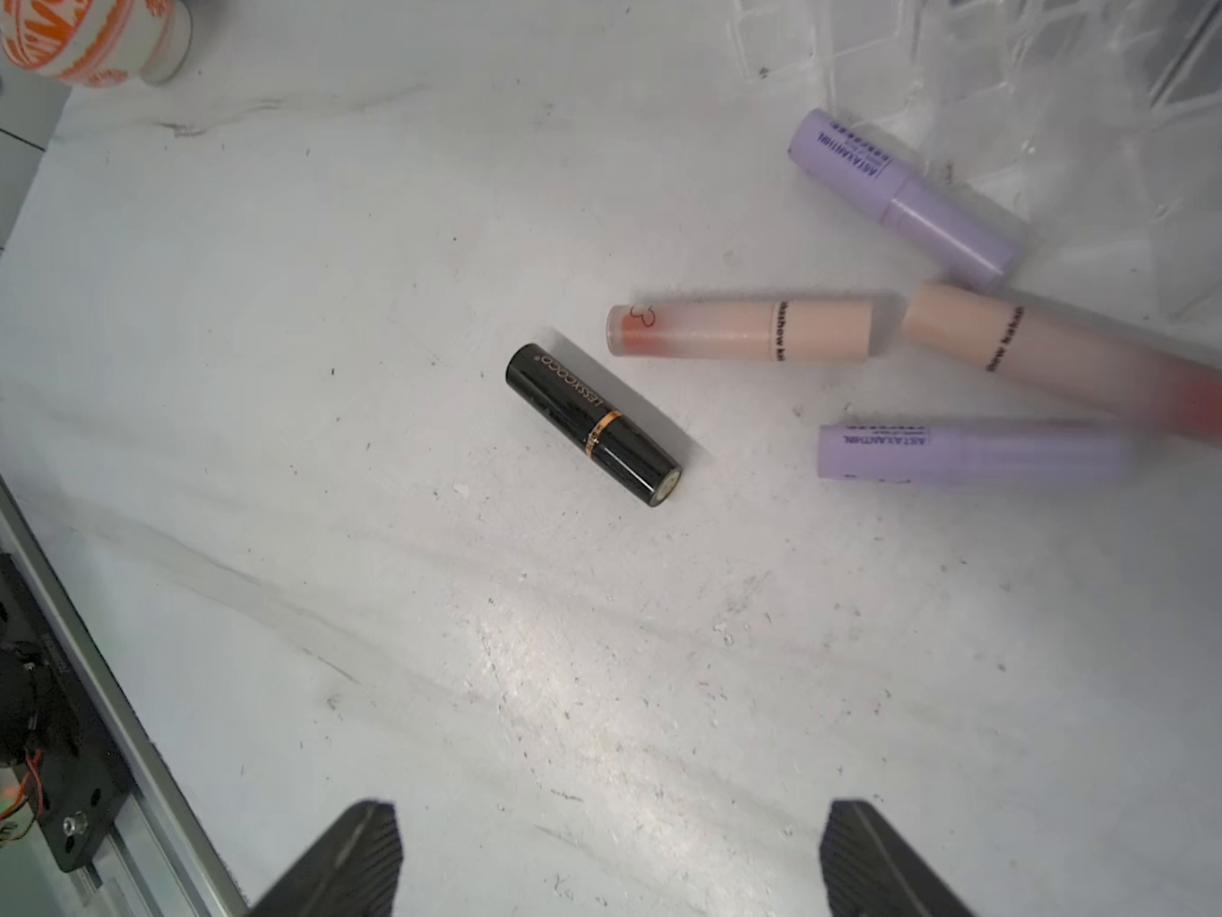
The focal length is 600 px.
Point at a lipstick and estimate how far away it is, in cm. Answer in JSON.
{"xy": [618, 447], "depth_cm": 21.9}
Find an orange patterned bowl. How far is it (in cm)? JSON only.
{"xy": [92, 13], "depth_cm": 31.6}
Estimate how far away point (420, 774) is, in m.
0.265
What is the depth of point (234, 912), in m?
0.306
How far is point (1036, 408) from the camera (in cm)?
18.6
